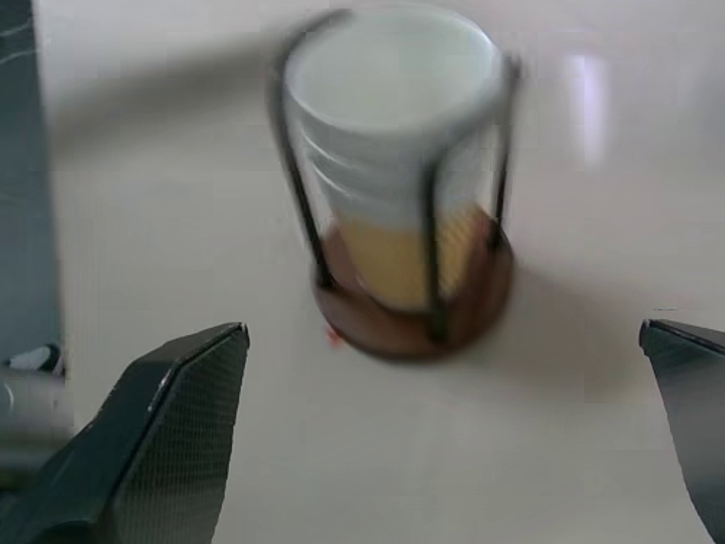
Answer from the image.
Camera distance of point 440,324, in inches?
Somewhere near 10.2 inches.

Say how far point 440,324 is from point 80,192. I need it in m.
The distance is about 0.253 meters.

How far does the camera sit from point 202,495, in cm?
7.9 centimeters or so.

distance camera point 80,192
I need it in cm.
Maybe 37.2 centimeters.

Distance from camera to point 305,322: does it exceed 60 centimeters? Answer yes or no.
No.

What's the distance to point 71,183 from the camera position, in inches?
14.9 inches or so.

